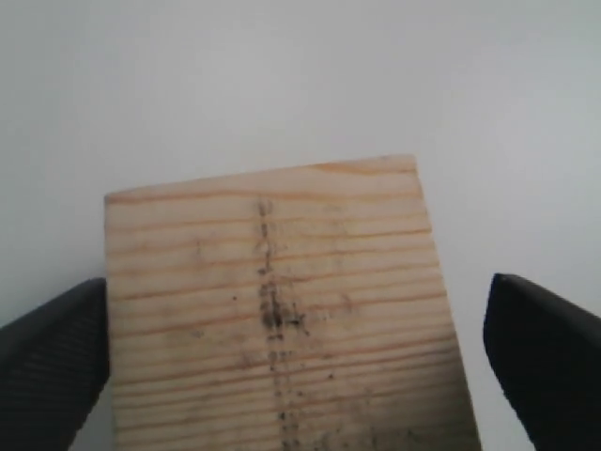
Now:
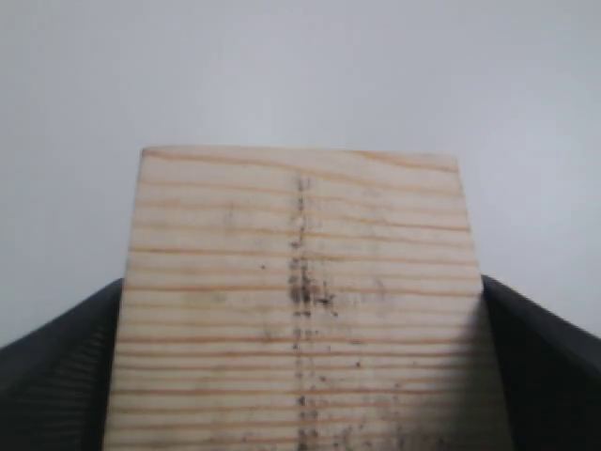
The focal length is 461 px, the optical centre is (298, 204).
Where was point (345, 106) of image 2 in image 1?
[366, 14]
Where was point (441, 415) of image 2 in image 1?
moved
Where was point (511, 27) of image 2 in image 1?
out of view
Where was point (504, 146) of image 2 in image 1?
[596, 87]
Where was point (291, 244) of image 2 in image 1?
moved
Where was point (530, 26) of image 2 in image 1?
out of view
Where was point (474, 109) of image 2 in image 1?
[556, 30]
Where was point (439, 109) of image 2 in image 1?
[504, 26]
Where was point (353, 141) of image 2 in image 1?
[376, 67]
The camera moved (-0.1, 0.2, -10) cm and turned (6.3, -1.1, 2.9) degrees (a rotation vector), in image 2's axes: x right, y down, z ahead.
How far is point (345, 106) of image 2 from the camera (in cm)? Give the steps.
Match in image 1: (366, 14)
Lens distortion: small
Corrected for the turn = (366, 14) rotated by (-6.3, 1.1, -2.9) degrees = (364, 67)
Parallax in y = 67 − 106 = -39 px
Pixels from centre = 67 − 204 = -137 px
Depth = (focal length × move down − pixels from centre × move ahead) / parallax = (461 × 0.2 − (-137) × (-10)) / (-39) = (92.2 − 1370) / (-39) = -1277.8 / (-39) = 32.8 cm
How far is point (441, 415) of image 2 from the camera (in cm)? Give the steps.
Match in image 1: it moved, so can't triangulate
Depth ≈ 9.1 cm
